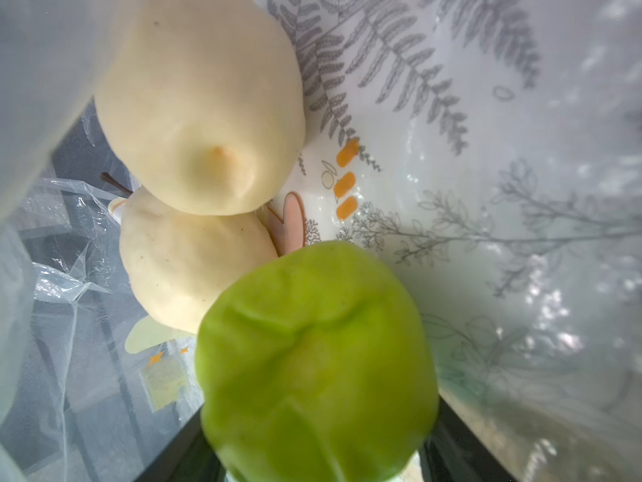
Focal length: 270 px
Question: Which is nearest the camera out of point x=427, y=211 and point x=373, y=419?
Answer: point x=373, y=419

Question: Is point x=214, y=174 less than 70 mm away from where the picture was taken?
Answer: no

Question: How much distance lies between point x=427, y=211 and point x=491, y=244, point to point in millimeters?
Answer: roughly 21 mm

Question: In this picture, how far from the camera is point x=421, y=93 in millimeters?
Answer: roughly 83 mm

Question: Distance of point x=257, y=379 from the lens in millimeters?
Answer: roughly 69 mm

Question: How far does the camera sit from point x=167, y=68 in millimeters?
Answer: roughly 70 mm

